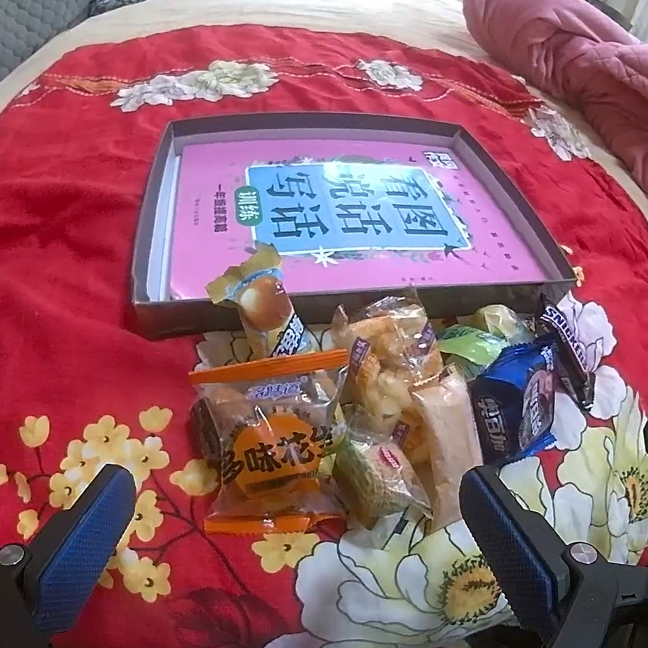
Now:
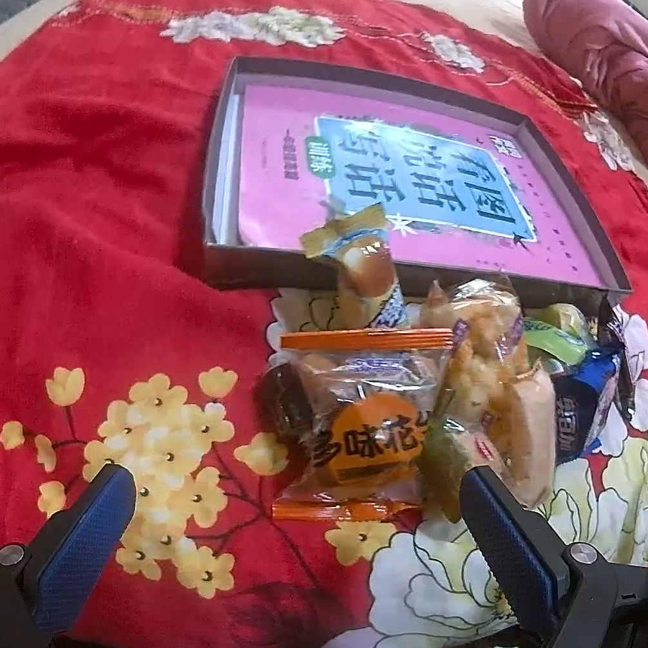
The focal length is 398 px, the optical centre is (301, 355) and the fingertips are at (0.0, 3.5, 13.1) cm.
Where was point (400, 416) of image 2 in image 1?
[295, 433]
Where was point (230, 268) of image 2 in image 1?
[159, 321]
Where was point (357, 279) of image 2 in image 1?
[253, 316]
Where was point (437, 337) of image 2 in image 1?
[333, 358]
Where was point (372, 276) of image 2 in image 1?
[266, 312]
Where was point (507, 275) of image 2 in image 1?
[421, 287]
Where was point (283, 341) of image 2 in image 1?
[192, 377]
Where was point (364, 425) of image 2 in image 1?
[260, 444]
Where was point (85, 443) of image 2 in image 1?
[50, 476]
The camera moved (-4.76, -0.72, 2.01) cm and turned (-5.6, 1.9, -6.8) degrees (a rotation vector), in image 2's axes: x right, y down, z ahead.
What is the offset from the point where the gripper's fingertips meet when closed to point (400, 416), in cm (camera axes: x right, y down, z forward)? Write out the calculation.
In image 1: (295, 433)
Lens distortion: small
Without the rotation = (295, 433) rotated by (5.6, -1.9, 6.8) degrees = (275, 391)
Disparity in x = 275 − 400 = -125 px
Pixels from centre = 275 − 301 = -26 px
Depth = (focal length × move right − pixels from centre × move ahead) ÷ disparity = (398 × (-4.76) − (-26) × 2.01) ÷ (-125) = (-1894.48 − (-52.26)) ÷ (-125) = -1842.22 ÷ (-125) = 14.7 cm
Right of the camera ≈ 3.8 cm
Down from the camera ≈ 2.3 cm
Offset = (right, down, depth) − fingertips = (3.8, 2.3, 14.7) − (0.0, 3.5, 13.1) = (3.8, -1.2, 1.6) cm
Between the fingers? no
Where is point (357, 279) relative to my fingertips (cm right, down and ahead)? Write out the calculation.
In image 1: (253, 316)
Lens distortion: small
Without the rotation = (253, 316) rotated by (5.6, -1.9, 6.8) degrees = (246, 270)
Disparity in x = 246 − 357 = -111 px
Pixels from centre = 246 − 301 = -55 px
Depth = (focal length × move right − pixels from centre × move ahead) ÷ disparity = (398 × (-4.76) − (-55) × 2.01) ÷ (-111) = (-1894.48 − (-110.55)) ÷ (-111) = -1783.93 ÷ (-111) = 16.1 cm
Right of the camera = (x − centre x) × depth ÷ focal length = (357 − 301) × 16.1 ÷ 398 = 2.3 cm
Down from the camera = (y − centre y) × depth ÷ focal length = (279 − 355) × 16.1 ÷ 398 = -3.1 cm
Offset = (right, down, depth) − fingertips = (2.3, -3.1, 16.1) − (0.0, 3.5, 13.1) = (2.3, -6.6, 3.0) cm
Between the fingers? no
